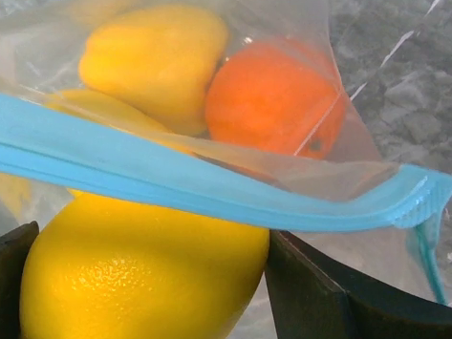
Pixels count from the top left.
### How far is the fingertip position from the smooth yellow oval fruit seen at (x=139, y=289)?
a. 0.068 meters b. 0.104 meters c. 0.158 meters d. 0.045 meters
d. 0.045 meters

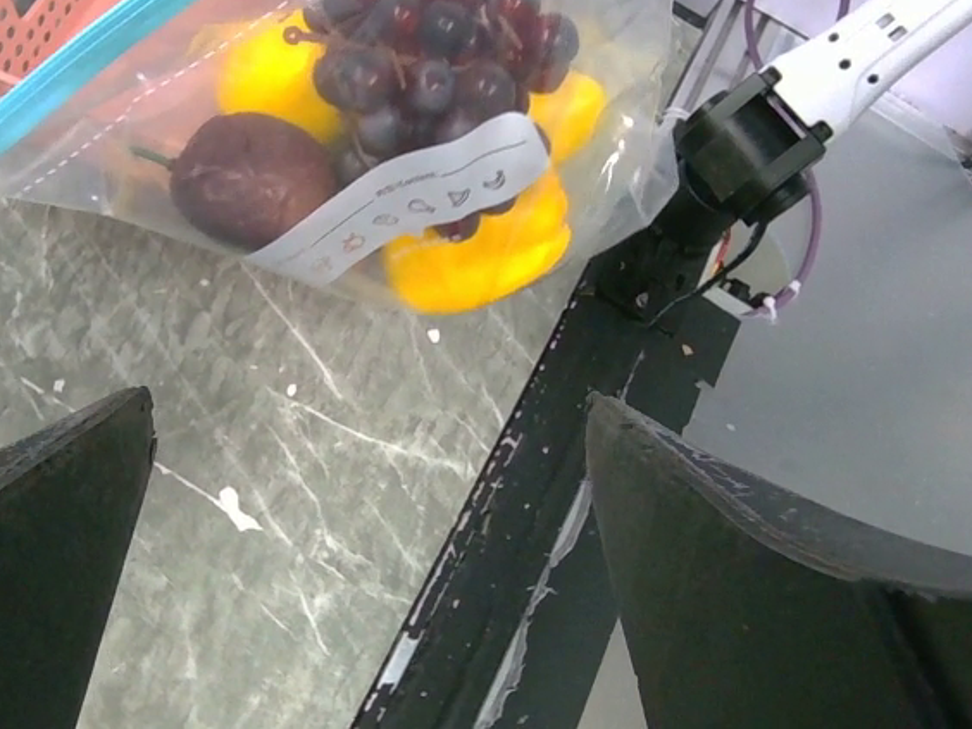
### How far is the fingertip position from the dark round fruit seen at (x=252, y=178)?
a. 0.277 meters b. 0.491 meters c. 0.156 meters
c. 0.156 meters

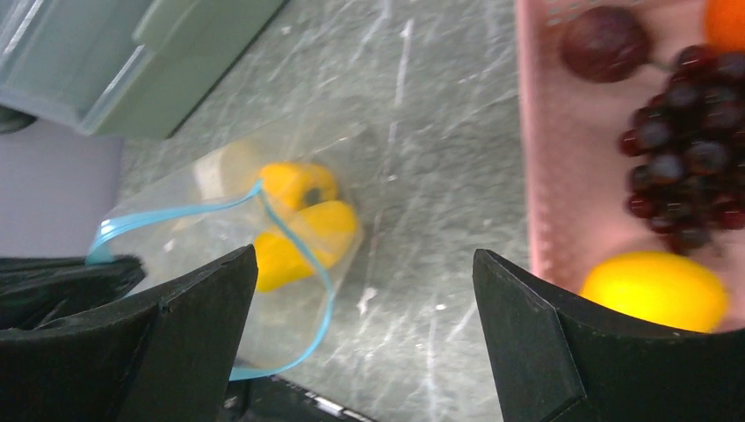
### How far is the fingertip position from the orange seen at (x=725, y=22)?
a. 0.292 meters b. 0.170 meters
a. 0.292 meters

